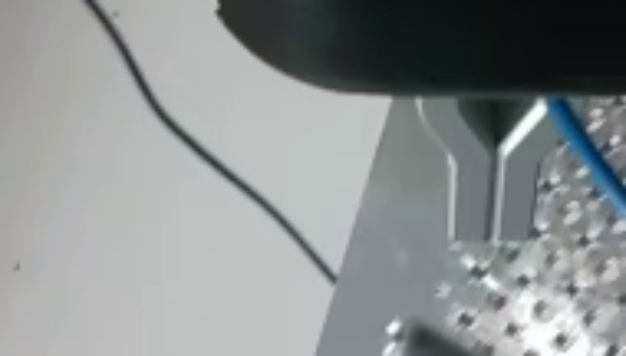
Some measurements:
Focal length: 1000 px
Is the spot at (225, 344) less than 3 feet out from the lens?
no
Find the distance between the spot at (189, 143) and the camera. (Unit: feet) Number only.
4.6
In terms of distance to the camera, which is greater: the spot at (80, 248) or the spot at (321, 285)?
spot at (80, 248)
